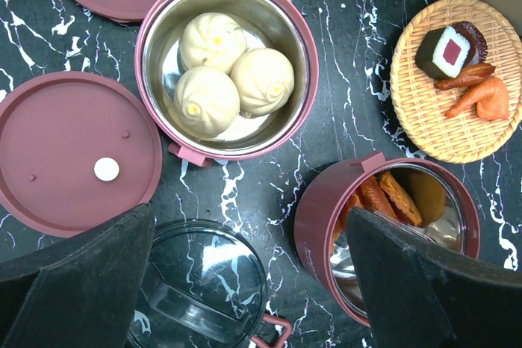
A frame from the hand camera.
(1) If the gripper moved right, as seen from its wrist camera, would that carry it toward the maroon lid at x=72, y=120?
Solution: no
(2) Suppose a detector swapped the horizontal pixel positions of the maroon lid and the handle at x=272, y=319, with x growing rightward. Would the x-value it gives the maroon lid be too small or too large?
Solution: too large
